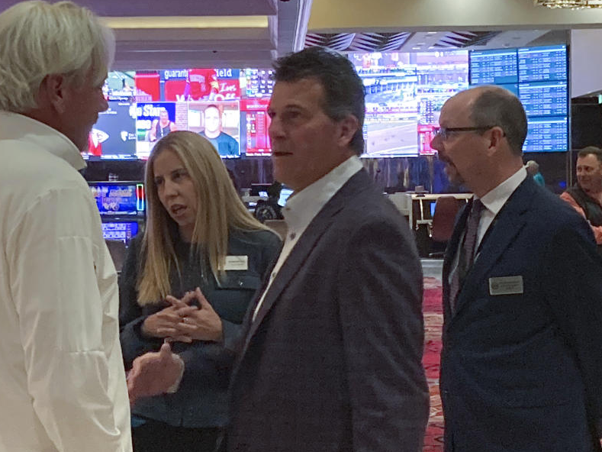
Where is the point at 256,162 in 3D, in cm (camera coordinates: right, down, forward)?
(-72, -104, 1440)

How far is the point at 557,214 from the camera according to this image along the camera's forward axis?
91.4 inches

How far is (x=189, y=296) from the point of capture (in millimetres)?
2240

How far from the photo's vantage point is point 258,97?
45.9ft

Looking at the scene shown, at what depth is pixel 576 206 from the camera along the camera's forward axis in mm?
5231

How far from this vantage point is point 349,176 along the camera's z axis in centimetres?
175

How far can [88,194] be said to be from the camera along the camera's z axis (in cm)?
149

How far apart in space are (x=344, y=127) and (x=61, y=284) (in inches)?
25.8

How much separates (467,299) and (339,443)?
2.90ft

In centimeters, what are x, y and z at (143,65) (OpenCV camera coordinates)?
(-214, -218, 1200)

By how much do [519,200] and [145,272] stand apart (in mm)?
1036

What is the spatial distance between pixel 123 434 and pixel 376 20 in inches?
360

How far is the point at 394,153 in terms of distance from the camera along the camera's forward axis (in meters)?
16.0

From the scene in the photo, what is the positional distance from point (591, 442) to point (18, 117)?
1697 millimetres

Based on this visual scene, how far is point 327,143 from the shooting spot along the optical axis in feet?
5.73

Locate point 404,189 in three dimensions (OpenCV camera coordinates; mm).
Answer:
(1869, -653, 15962)

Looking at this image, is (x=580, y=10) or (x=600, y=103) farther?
(x=600, y=103)

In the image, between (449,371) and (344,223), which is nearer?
(344,223)

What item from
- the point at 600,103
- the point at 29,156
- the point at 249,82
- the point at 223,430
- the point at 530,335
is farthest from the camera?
the point at 600,103

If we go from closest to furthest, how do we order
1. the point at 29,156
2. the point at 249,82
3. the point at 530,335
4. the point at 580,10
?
the point at 29,156, the point at 530,335, the point at 580,10, the point at 249,82

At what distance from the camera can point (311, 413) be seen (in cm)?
162

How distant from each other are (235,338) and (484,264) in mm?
691
